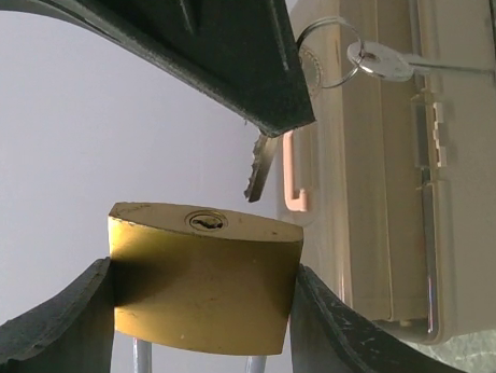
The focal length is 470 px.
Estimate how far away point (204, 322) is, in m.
0.140
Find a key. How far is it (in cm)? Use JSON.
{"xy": [391, 65], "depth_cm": 48.7}
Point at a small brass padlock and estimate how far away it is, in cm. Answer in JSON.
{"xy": [203, 262], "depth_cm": 13.1}
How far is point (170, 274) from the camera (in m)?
0.135
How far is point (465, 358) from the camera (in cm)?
57.8
